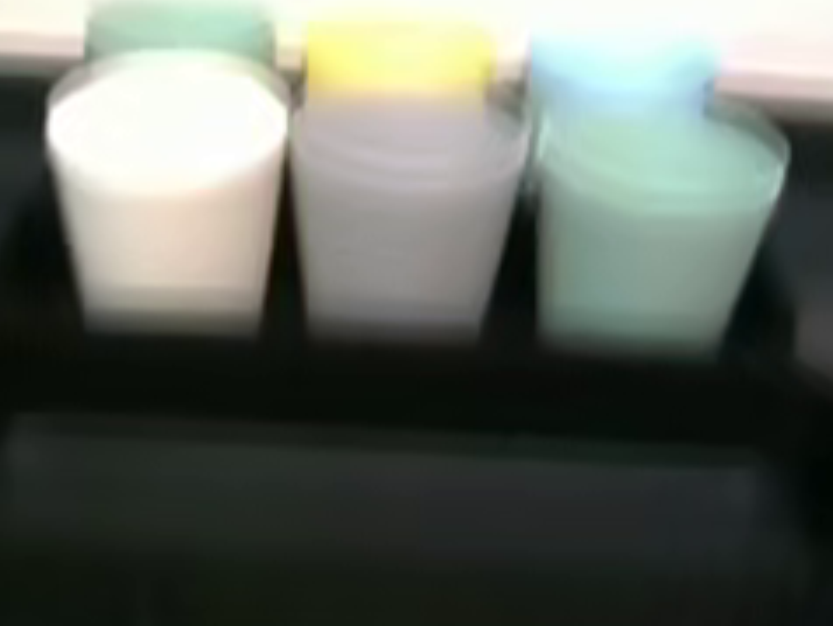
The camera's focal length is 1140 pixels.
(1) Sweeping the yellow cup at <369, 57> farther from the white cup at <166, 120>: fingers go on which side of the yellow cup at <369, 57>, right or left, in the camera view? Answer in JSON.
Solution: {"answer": "left"}
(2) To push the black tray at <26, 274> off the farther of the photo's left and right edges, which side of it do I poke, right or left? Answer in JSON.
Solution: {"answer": "left"}
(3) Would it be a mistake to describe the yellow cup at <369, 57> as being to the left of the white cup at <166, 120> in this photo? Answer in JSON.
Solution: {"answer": "yes"}
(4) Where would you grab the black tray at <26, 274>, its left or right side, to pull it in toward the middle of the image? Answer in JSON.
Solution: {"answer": "right"}
